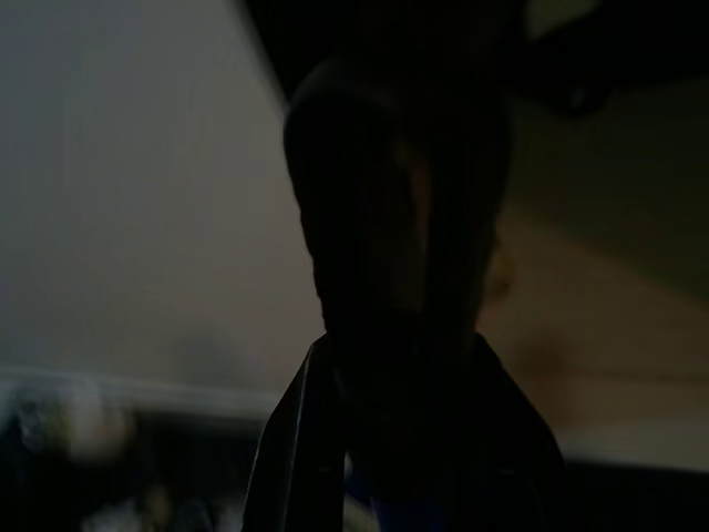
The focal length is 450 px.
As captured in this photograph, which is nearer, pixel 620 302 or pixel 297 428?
pixel 297 428

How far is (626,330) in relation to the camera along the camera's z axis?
0.872m

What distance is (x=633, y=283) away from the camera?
0.902 m

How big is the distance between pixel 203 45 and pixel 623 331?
89.6cm

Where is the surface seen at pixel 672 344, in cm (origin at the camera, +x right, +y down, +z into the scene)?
(63.0, 15.7, 85.4)

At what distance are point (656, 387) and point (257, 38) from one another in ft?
2.994

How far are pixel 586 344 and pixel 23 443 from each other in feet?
3.854

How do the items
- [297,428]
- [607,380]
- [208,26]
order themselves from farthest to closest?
[607,380] > [208,26] > [297,428]

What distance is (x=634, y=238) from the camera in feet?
3.104

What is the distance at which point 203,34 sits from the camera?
32.8 centimetres

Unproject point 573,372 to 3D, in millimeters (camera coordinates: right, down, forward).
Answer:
(439, 214, 862)

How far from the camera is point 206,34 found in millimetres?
327

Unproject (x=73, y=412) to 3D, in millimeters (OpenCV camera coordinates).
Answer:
(-578, 318, 953)

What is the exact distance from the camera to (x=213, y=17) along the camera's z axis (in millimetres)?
318

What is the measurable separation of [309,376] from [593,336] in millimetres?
949

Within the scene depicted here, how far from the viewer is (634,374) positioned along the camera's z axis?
847 millimetres

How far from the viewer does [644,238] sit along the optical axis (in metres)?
0.940

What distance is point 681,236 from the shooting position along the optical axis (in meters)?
0.920

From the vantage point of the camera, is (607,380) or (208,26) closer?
(208,26)

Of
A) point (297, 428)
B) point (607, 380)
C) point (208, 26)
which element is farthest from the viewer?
point (607, 380)

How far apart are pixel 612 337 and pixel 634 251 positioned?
20.0 cm

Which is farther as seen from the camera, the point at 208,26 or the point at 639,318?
the point at 639,318

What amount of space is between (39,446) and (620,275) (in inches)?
49.21
